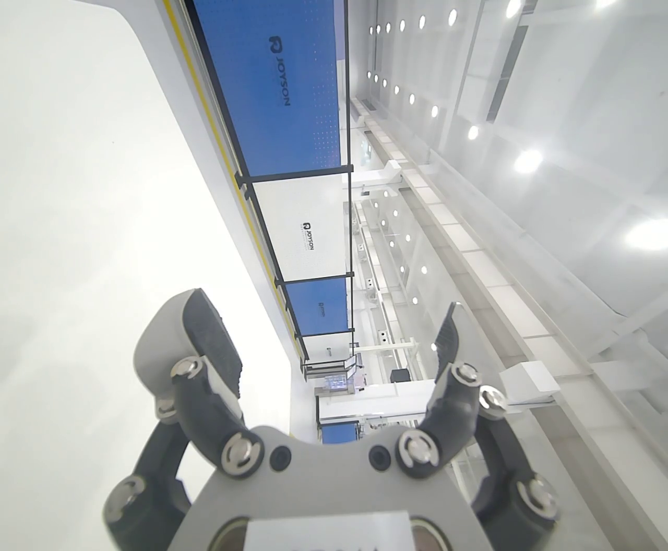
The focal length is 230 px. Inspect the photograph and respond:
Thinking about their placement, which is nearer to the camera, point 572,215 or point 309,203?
point 309,203

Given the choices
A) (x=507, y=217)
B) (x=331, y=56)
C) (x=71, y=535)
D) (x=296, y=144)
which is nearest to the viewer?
(x=71, y=535)

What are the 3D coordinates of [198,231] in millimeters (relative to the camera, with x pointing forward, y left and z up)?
(355, 195, 72)

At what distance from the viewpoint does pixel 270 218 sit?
5.827 ft

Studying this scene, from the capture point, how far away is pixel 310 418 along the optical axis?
3.13 meters

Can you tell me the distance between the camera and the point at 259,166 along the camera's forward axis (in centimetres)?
151.5

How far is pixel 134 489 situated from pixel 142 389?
225mm

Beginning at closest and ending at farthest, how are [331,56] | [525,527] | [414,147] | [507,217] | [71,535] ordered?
1. [525,527]
2. [71,535]
3. [331,56]
4. [507,217]
5. [414,147]

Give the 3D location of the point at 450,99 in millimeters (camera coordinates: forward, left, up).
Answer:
(3711, -1996, 2868)

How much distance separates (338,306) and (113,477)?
2.24 m

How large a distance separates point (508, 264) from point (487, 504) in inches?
166.07

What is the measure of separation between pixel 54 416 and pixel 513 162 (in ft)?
13.43

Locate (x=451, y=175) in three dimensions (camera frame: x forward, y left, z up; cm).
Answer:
(411.2, -222.6, 182.8)

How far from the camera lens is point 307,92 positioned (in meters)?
1.27

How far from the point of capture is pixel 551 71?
2337 millimetres

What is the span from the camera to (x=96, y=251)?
19.5 centimetres

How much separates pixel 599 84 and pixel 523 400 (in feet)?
10.18

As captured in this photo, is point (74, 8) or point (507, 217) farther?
point (507, 217)

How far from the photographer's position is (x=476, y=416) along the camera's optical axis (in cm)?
7.0

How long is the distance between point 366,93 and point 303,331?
700.8 cm

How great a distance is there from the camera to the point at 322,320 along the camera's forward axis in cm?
255.4

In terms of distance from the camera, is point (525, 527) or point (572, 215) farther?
point (572, 215)

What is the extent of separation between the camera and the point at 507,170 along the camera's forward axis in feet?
9.99
